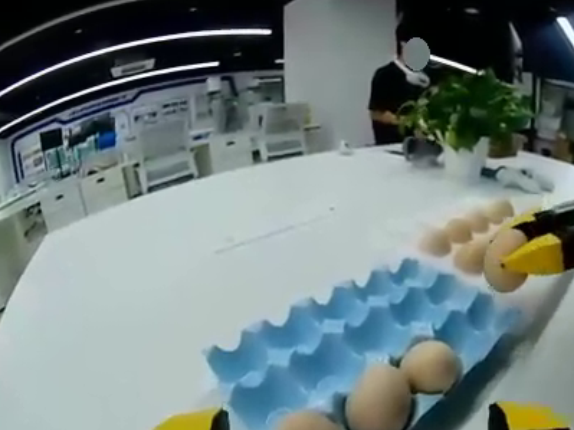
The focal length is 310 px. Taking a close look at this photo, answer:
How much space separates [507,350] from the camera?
0.198 meters

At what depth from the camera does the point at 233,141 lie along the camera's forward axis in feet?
8.823

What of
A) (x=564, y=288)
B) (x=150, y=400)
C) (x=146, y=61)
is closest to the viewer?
(x=150, y=400)

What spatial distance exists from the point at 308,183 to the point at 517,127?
630 mm

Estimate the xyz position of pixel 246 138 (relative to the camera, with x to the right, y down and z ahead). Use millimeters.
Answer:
(-383, -696, 2726)

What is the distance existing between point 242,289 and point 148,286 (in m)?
0.148

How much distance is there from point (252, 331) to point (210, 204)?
523 millimetres

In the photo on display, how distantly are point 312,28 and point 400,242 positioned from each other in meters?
3.592

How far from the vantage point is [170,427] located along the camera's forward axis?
8.3 cm

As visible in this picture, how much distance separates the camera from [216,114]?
3291mm

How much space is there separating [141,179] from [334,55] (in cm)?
221.1

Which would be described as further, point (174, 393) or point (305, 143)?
point (305, 143)

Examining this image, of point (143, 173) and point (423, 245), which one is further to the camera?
point (143, 173)

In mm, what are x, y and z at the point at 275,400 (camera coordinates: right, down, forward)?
(-13, 123, 179)

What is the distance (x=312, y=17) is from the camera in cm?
311.5

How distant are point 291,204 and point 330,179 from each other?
0.227m

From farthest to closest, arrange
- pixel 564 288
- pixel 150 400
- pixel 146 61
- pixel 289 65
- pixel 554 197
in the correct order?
1. pixel 146 61
2. pixel 289 65
3. pixel 554 197
4. pixel 564 288
5. pixel 150 400

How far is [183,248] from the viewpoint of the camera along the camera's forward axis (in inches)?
19.79

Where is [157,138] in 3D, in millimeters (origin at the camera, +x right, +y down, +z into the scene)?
(-1073, -644, 2297)

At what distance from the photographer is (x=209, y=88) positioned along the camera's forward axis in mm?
6783

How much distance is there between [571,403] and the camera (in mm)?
122

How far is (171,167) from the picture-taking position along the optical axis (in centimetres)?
242.7

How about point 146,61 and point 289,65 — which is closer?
point 289,65
